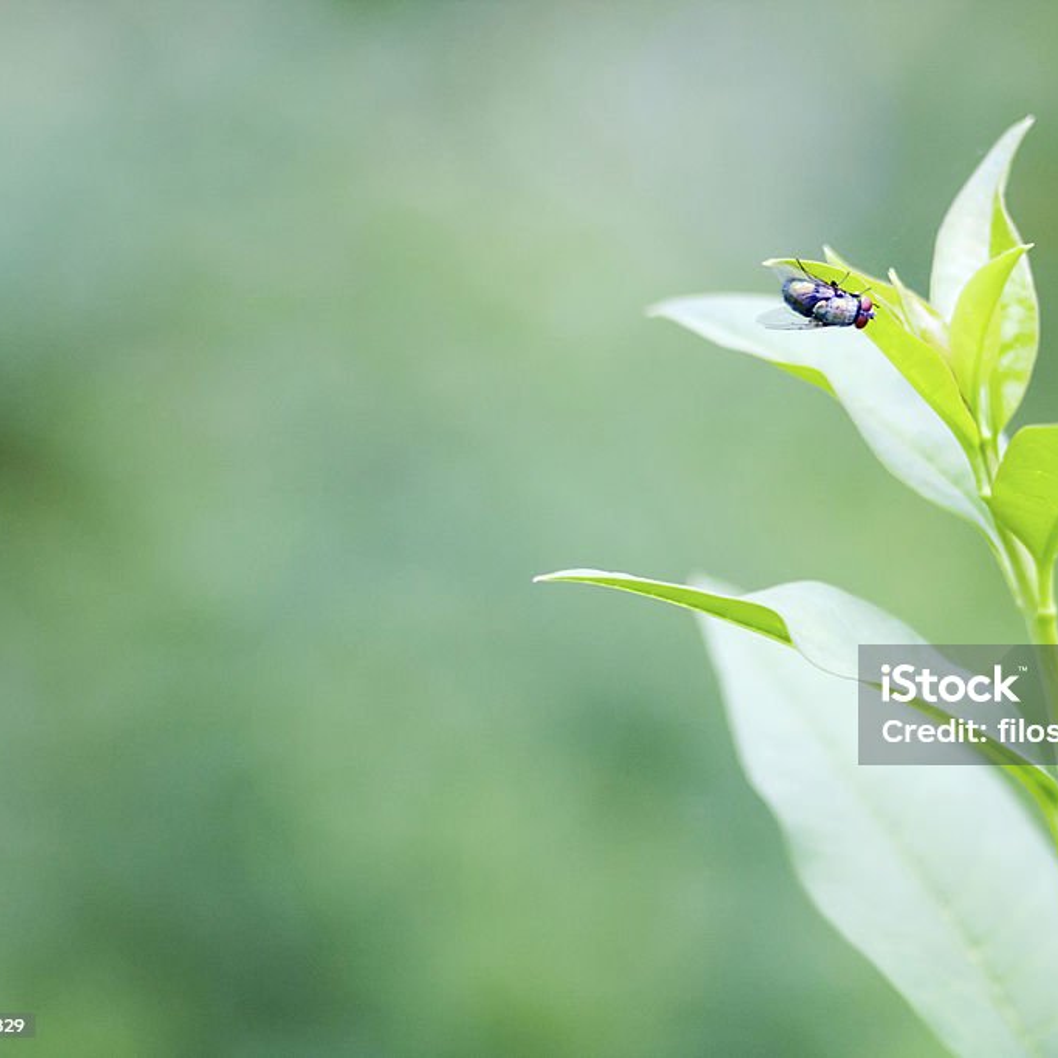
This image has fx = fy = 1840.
The fly is at a depth of 159 millimeters.
In camera coordinates, the young leaf at (852,389) has a depth of 158 millimeters.
Along the camera's viewing axis, the green leaf at (806,637) is 136 millimeters out.
From the lens, point (910,893) is about 172 millimeters away.
Between the green leaf at (806,637) and the fly at (818,304), the distance is 36 millimeters.
The range from the camera to point (996,697) is 154 millimeters.
The range from the camera to point (792,609) is 136 millimeters.
The estimated distance from point (1016,693) to the young leaf at (852,389) is 29 millimeters.
